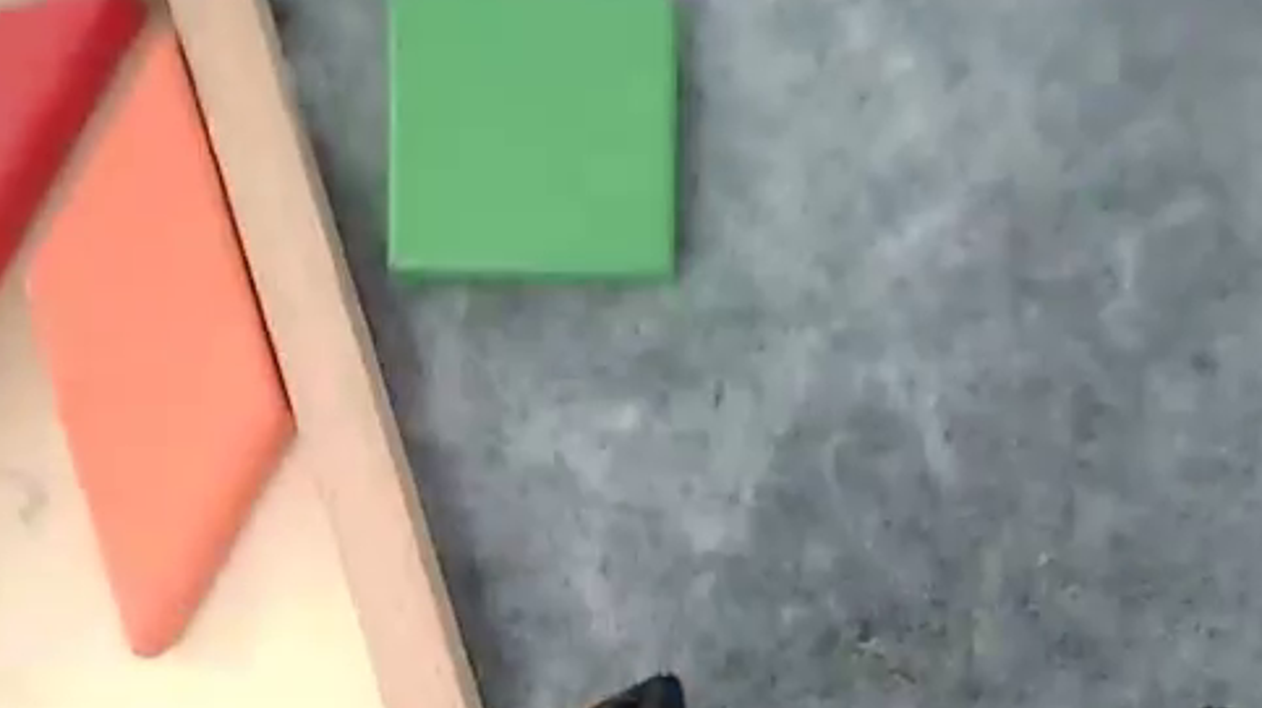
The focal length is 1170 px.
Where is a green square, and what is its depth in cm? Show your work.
Location: (534, 129)
Endpoints: (388, 126), (680, 126)
Apparent size = 680 - 388 = 292 px
Actual size ≈ 3.6 cm
Depth = focal length * actual size / apparent size = 1170 * 3.6 / 292 = 14.4 cm
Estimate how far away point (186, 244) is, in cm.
14.6
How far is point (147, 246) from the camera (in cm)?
14.5
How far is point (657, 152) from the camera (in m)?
0.15
